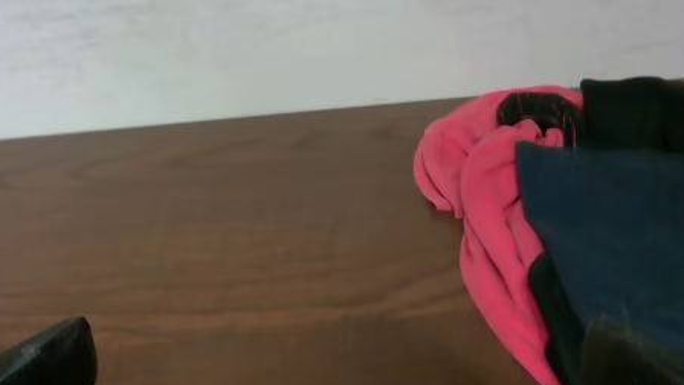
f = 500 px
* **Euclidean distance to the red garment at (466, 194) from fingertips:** 12.5 inches
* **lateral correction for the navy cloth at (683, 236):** Right
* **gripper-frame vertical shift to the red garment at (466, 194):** Down: 4.2 inches
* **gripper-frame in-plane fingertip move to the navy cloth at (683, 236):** Right: 8.8 inches, down: 3.8 inches
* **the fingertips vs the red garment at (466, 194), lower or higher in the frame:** Lower
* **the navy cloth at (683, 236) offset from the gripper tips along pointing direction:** 8.0 inches
